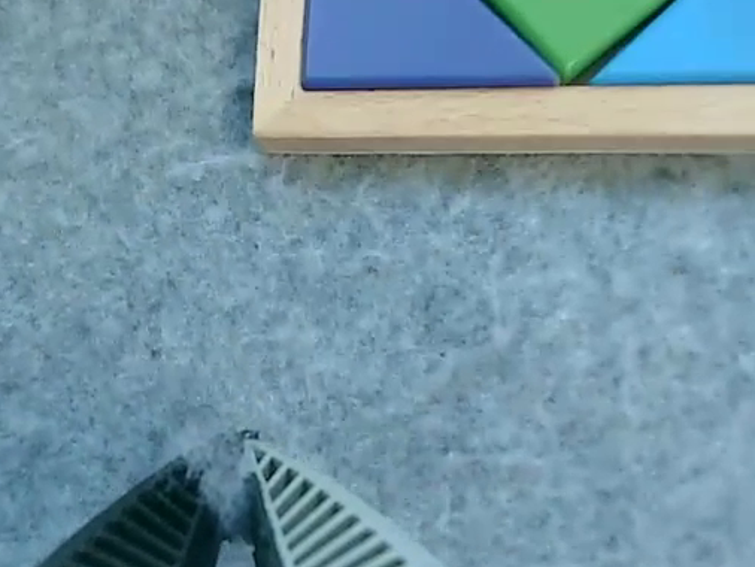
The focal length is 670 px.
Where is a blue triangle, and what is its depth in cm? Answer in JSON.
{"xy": [370, 39], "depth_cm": 13.0}
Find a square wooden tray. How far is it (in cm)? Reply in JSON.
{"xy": [572, 118], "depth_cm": 12.7}
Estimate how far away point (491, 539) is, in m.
0.127
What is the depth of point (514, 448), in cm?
12.8
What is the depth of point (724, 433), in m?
0.122
